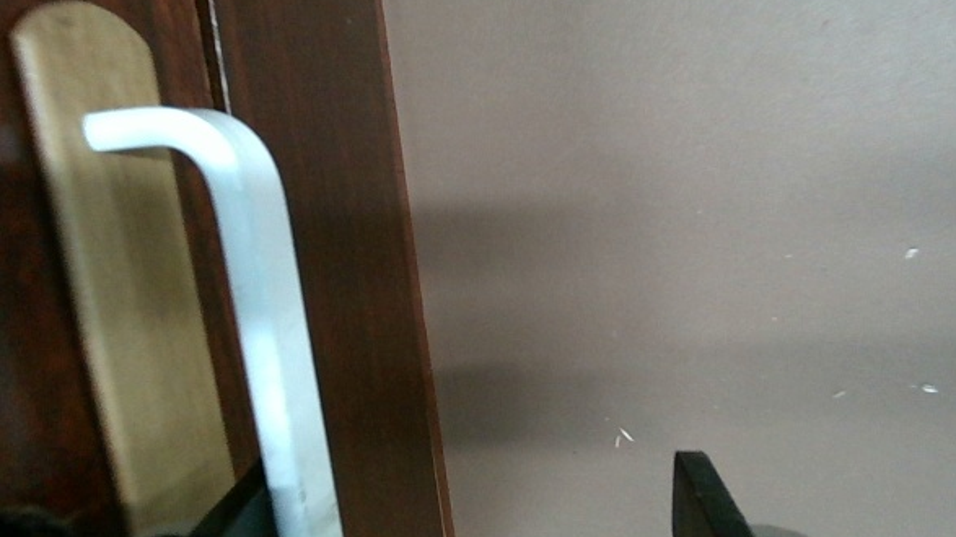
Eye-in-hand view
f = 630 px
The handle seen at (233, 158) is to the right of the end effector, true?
No.
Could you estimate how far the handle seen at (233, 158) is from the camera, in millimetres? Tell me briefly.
114mm or so.
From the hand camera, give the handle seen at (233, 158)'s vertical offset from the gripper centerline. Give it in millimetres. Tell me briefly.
Jog 82mm up.
